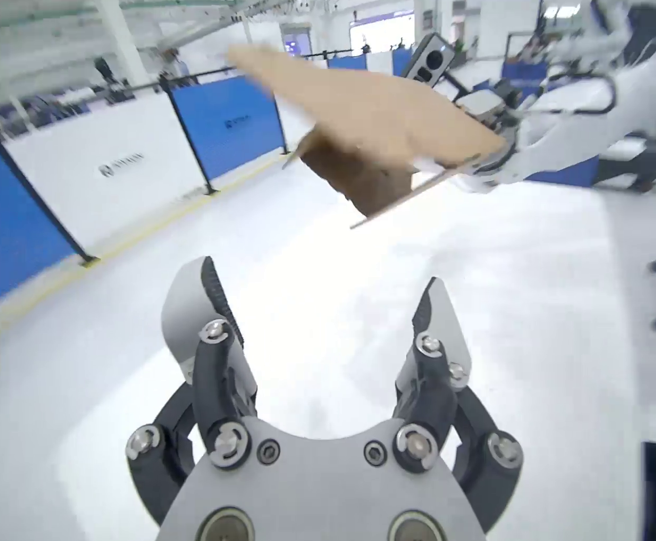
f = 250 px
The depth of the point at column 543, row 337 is 12.8 in.
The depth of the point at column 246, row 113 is 121.7 in.
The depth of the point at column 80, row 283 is 68.8 in.
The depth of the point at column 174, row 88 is 94.7 in.
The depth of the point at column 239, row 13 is 172.2 in.
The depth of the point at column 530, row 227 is 19.7 in.
